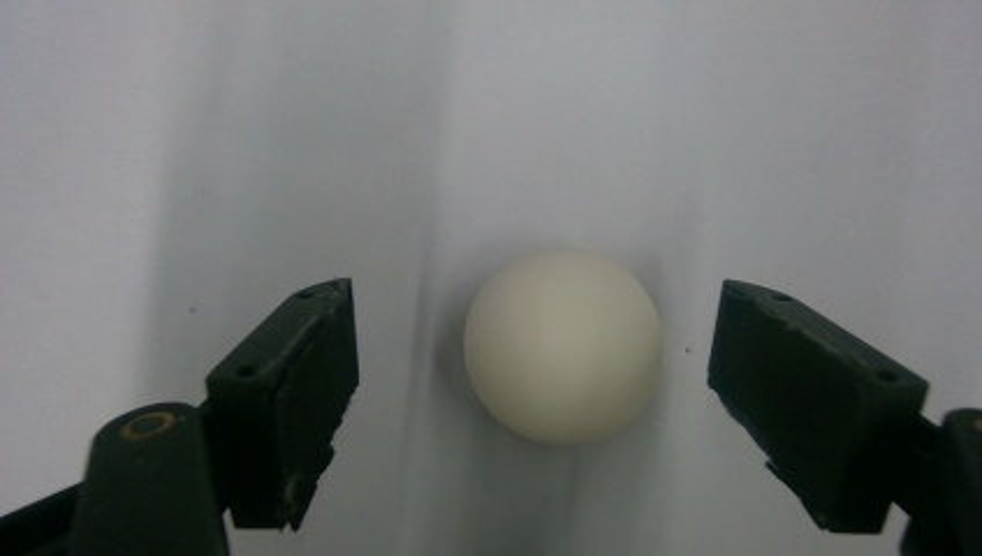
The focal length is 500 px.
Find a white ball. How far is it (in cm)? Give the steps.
Position in the image: (563, 327)
Endpoints: (562, 249), (562, 443)
Size in the image = 443 - 249 = 194 px
Real size ~ 4.0 cm
Distance = focal length * real size / size in the image = 500 * 4.0 / 194 = 10.3 cm
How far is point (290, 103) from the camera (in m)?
0.138
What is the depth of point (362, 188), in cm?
13.6
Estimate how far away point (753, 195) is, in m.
0.129
